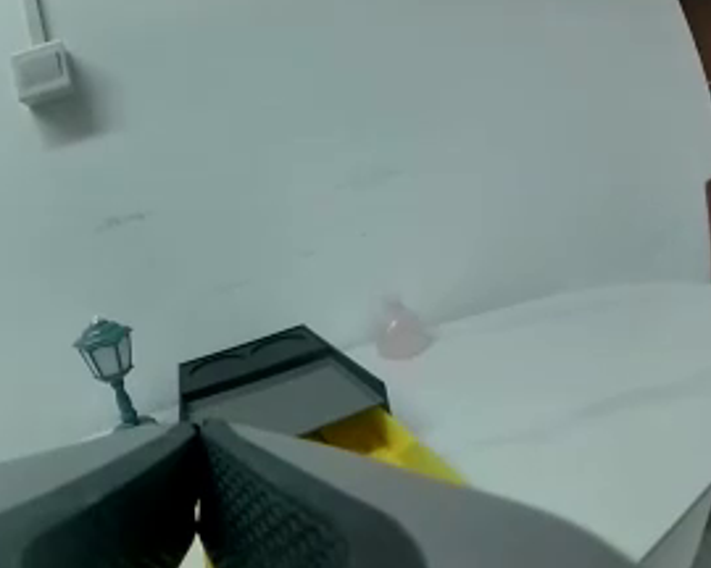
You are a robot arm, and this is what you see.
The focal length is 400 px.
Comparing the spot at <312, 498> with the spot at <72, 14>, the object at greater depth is the spot at <72, 14>.
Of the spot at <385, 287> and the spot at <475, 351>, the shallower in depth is the spot at <475, 351>.
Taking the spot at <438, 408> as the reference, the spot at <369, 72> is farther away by 19.2 centimeters.
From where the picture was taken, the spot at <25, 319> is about 47.5 centimeters away.
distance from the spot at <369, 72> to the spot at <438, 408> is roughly 55.2 centimeters
